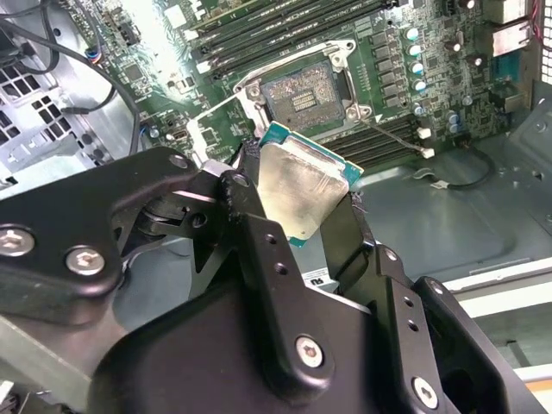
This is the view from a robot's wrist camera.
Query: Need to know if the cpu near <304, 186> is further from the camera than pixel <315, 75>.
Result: no
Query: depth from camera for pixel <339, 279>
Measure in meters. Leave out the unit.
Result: 0.129
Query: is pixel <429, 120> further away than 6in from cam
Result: yes
